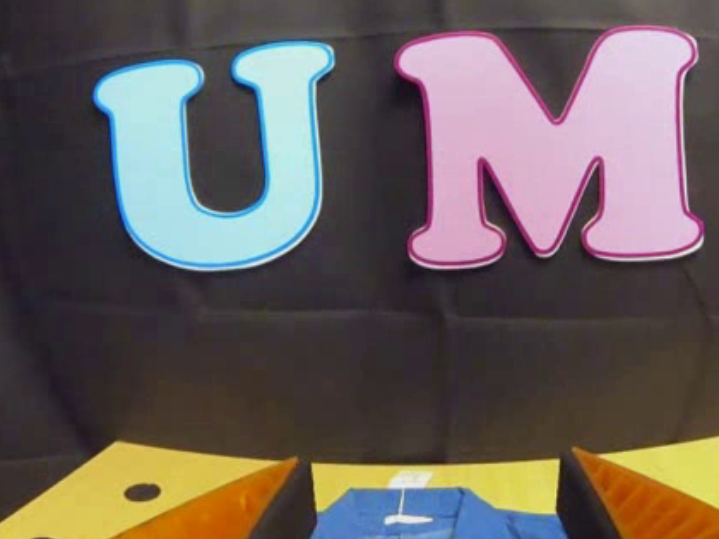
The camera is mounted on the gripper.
is the point at (475, 225) nearer to camera compared to the point at (310, 319)
(yes/no)
Answer: yes
From this vantage point, how far off is the point at (423, 35), in millimetres? No need to be exact.
Answer: 585 mm
Is it the case that the point at (353, 490) lies farther from the camera than the point at (661, 204)? (yes/no)
Answer: yes
How far does the point at (410, 100) lie from the point of view of this shot, in millimetres? No need to be exact.
Answer: 610 mm
Work out how far the point at (671, 414) is from the camera's viewpoint. Report lengths in millimetres. No need to be exact.
Answer: 649 mm
I'd like to know the distance between the point at (310, 319) and the point at (353, 490). Report lengths in millimetres. No need to be exact.
Answer: 281 mm
